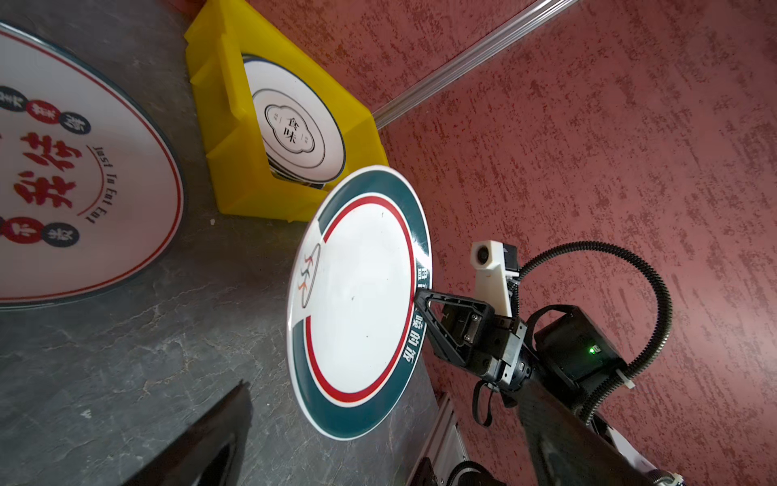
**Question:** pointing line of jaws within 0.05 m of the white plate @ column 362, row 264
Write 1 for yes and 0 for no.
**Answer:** 1

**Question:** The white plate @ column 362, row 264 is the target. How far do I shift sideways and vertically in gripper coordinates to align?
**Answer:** The sideways and vertical offset from the gripper's axis to the white plate @ column 362, row 264 is 0.016 m left and 0.023 m down.

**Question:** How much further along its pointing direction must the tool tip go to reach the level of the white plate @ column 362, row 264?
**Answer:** The remaining forward travel before the fingers are even with the white plate @ column 362, row 264 is 0.123 m.

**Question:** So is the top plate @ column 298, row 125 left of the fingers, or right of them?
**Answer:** To line up with the top plate @ column 298, row 125, the gripper must shift left.

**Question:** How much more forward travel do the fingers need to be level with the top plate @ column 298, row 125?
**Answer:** Only counting the approach direction, the top plate @ column 298, row 125 is forward of the fingertip plane by 0.375 m.

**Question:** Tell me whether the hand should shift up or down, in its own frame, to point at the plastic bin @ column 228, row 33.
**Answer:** In the gripper's frame, pointing straight at the plastic bin @ column 228, row 33 requires the gripper to move up.

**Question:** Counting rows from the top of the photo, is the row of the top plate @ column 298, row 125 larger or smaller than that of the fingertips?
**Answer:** The row number is smaller for the top plate @ column 298, row 125.

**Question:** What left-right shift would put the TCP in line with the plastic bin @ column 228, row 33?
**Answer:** For the fingers to line up with the plastic bin, the hand should shift 0.167 m left.

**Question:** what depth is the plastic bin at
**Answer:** Measured from the camera, the plastic bin is 0.297 m away.

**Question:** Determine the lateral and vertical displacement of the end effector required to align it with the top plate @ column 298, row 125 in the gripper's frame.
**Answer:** The in-plane displacement from the gripper axis to the top plate @ column 298, row 125 amounts to 0.125 m left and 0.049 m up.

